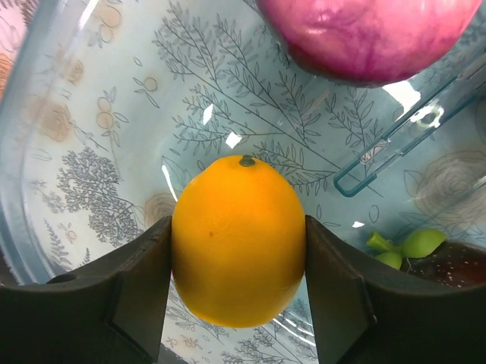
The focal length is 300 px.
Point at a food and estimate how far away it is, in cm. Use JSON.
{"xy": [238, 218], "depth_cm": 11.5}
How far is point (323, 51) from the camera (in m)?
0.090
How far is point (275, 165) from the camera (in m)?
0.174
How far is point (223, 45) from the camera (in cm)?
15.9
